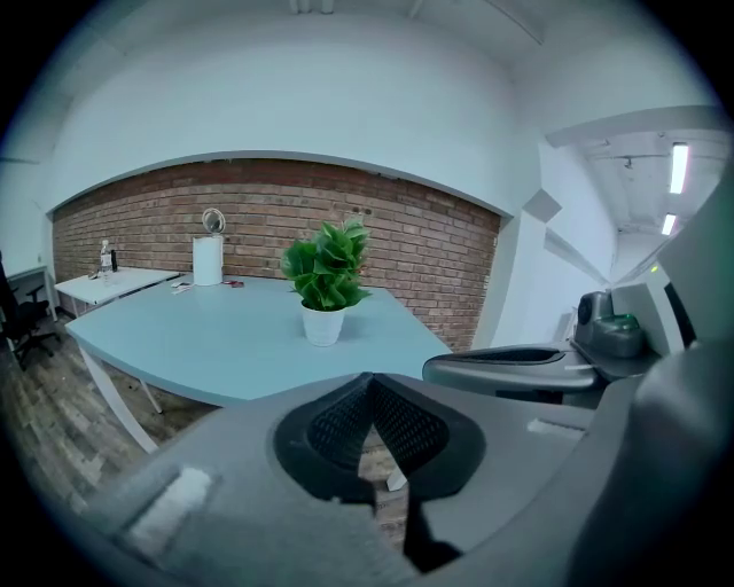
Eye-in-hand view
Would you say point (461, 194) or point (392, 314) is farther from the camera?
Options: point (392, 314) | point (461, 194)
point (461, 194)
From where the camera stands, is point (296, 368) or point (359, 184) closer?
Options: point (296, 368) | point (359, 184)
point (296, 368)
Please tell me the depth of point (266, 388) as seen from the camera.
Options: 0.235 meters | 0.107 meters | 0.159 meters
0.235 meters
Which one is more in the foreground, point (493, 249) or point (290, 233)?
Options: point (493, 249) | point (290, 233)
point (290, 233)
